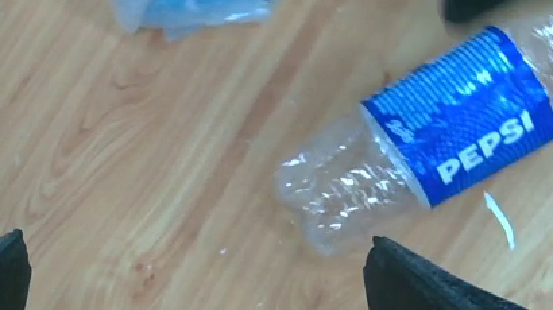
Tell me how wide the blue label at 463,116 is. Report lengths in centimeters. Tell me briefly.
Side to side, the width of the blue label at 463,116 is about 7.5 centimeters.
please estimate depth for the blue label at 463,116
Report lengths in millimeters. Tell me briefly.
In camera coordinates, the blue label at 463,116 has a depth of 290 millimeters.
